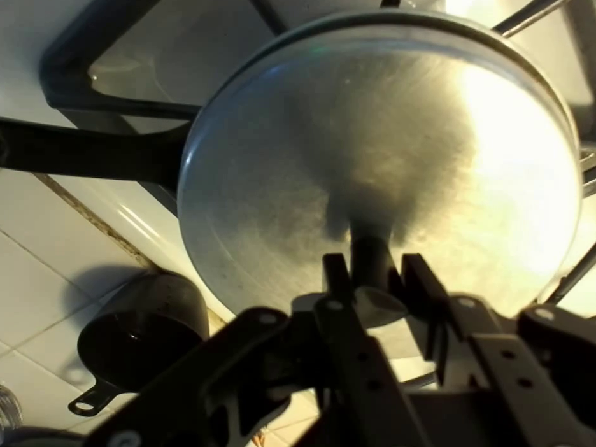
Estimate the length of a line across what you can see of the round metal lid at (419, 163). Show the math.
Real span: about 13.3 cm
Edge pixels: (183, 160), (577, 166)
Span in pixels = sqrt((577 - 183)^2 + (166 - 160)^2) = 394 px
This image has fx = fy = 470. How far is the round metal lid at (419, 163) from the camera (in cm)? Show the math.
Distance = focal length * real span / span in pixels = 470 * 13.3 / 394 = 15.9 cm
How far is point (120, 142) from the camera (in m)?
0.194
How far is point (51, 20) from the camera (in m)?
0.235
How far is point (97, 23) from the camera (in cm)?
23.4
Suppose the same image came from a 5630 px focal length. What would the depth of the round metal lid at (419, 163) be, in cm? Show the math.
Distance = focal length * real span / span in pixels = 5630 * 13.3 / 394 = 190.0 cm
